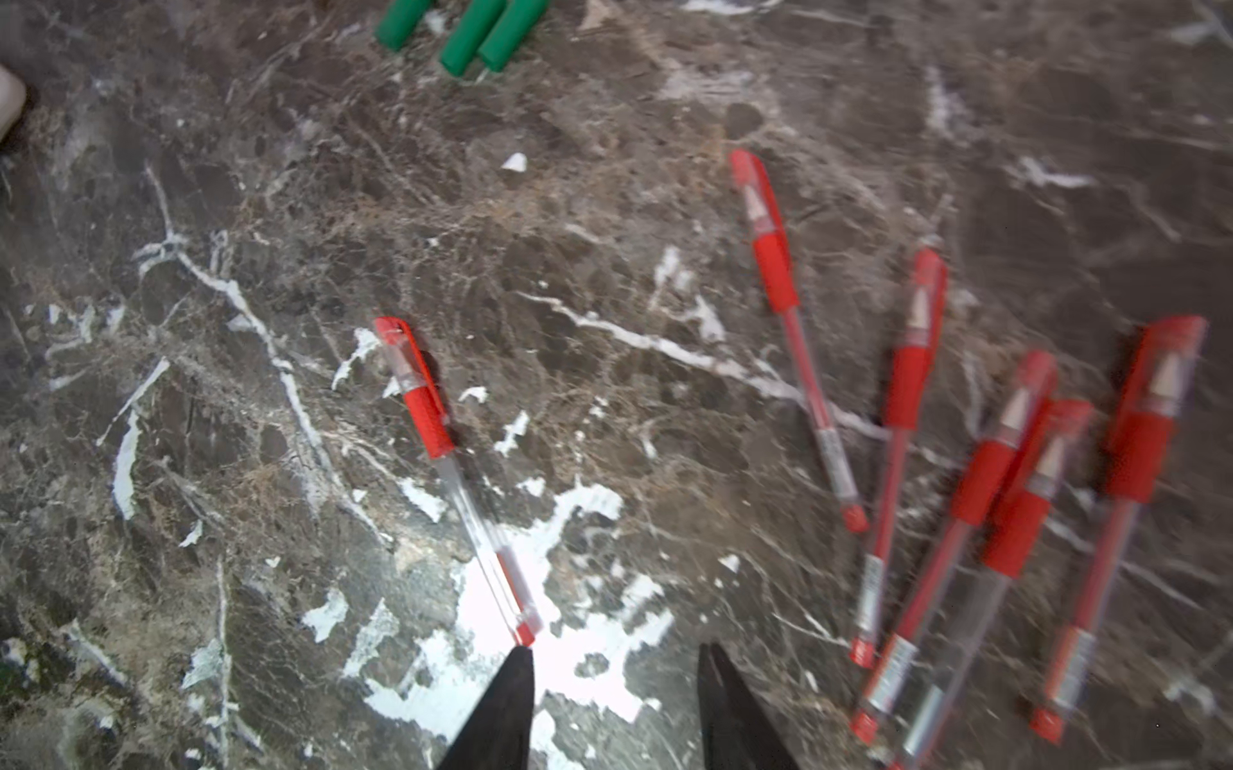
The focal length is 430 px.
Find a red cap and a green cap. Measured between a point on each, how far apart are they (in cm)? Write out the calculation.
Red cap: at (751, 180), depth ≈ 18.1 cm
Green cap: at (498, 54), depth ≈ 19.8 cm
Difference in the image plane ≈ 12.7 cm
Depth difference = 19.8 − 18.1 = 1.7 cm
Straight-line distance = √(difference in the image plane² + depth difference²) = √(12.7² + 1.7²) = 12.8 cm
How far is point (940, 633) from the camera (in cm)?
16.1
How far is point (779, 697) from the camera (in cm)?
17.0
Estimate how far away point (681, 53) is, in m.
0.194
